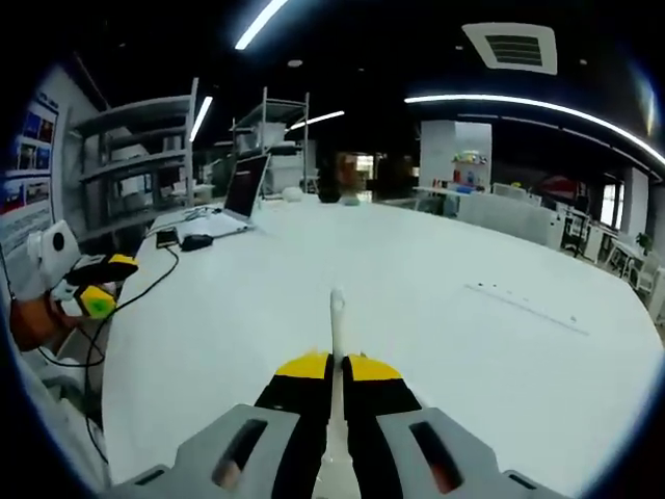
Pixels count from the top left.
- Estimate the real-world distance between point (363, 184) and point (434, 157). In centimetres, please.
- 198.2 centimetres
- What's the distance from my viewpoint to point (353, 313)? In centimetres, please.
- 29.5 centimetres
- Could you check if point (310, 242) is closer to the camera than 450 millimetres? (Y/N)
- N
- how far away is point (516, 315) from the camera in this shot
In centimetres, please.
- 25.5 centimetres
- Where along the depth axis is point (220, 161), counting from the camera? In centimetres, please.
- 507.8 centimetres
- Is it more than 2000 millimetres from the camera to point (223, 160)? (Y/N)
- Y
